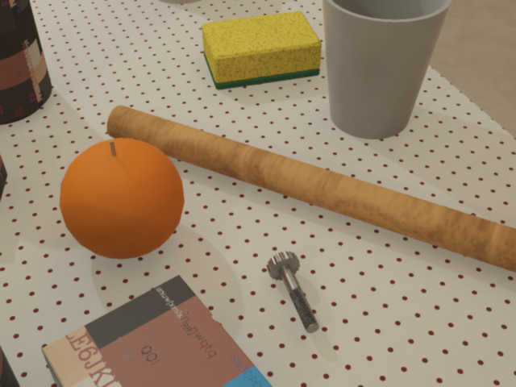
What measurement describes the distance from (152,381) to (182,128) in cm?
19.9

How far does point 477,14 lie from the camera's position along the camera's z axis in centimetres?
195.7

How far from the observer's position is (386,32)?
16.19 inches

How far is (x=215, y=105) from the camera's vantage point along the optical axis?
0.517m

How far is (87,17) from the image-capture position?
2.041 ft

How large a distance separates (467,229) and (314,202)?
96 mm

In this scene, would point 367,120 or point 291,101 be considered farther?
point 291,101

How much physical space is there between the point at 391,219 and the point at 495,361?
0.101m

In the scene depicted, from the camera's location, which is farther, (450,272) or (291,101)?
(291,101)

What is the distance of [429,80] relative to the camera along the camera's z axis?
1.777 ft

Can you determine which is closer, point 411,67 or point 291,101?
point 411,67

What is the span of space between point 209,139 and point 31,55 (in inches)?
5.99

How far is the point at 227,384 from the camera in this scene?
1.001 feet

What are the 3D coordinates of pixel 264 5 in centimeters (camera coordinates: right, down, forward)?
(0.6, -18.4, 63.8)

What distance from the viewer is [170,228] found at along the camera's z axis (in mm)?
380

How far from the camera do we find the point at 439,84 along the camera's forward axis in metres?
0.537

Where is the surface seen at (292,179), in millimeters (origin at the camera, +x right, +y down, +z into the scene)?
(22, -9, 421)
